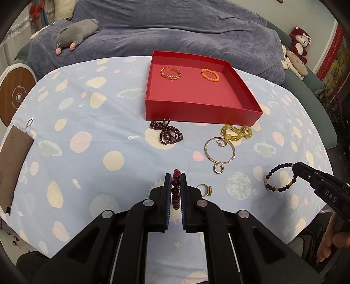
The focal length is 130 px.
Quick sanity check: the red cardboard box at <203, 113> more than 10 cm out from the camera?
yes
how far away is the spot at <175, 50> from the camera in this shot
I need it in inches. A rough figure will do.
28 in
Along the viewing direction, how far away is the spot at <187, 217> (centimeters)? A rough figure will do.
7 cm
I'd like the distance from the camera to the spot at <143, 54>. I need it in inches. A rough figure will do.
27 in
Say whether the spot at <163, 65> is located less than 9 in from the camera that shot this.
no
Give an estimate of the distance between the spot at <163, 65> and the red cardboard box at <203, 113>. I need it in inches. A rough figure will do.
9 in
